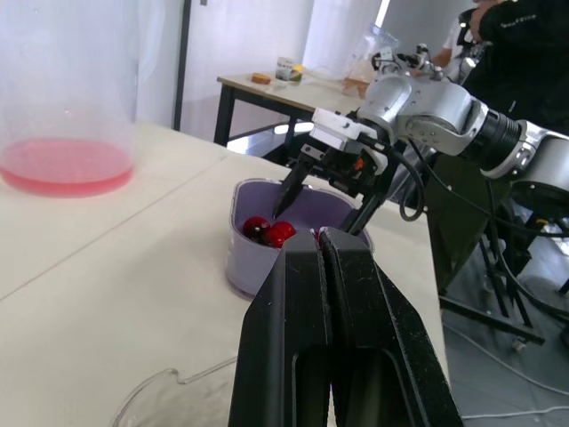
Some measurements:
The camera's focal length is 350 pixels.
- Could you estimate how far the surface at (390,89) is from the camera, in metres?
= 0.340
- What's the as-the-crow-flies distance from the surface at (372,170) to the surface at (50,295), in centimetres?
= 31.5
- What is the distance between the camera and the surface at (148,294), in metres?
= 0.329
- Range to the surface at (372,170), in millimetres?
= 344
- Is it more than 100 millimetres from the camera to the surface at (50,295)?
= Yes
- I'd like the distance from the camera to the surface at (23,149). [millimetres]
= 424
